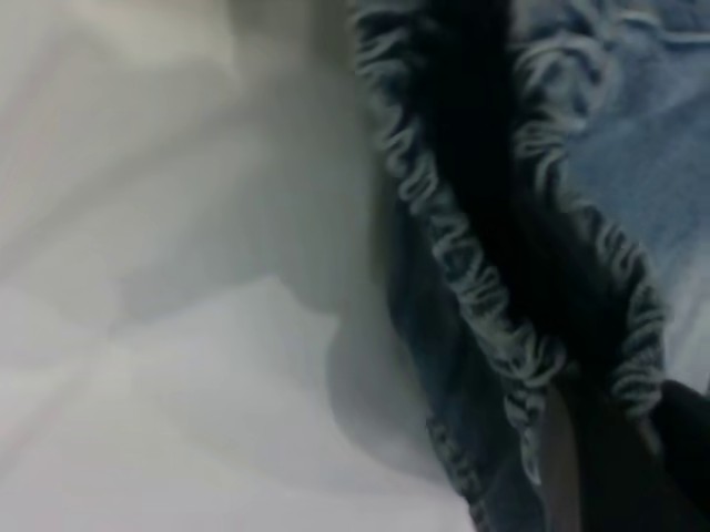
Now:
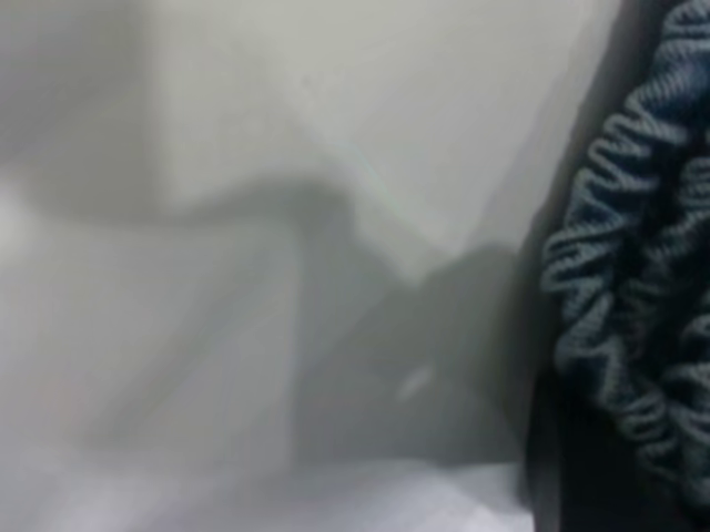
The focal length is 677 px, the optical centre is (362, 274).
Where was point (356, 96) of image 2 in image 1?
out of view
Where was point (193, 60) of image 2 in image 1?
out of view
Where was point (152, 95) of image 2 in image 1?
out of view
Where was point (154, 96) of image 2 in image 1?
out of view
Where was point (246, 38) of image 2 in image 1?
out of view
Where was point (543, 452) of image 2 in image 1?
on the gripper
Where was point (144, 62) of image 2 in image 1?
out of view
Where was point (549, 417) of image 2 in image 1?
on the gripper
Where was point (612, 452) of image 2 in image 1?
on the gripper
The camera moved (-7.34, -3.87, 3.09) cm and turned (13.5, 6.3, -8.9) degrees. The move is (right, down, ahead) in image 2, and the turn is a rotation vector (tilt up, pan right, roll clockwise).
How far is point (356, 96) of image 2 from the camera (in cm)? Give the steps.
In image 1: out of view, so can't triangulate
Depth ≈ 9.1 cm
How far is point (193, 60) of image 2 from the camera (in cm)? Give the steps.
In image 1: out of view, so can't triangulate
Depth ≈ 8.1 cm
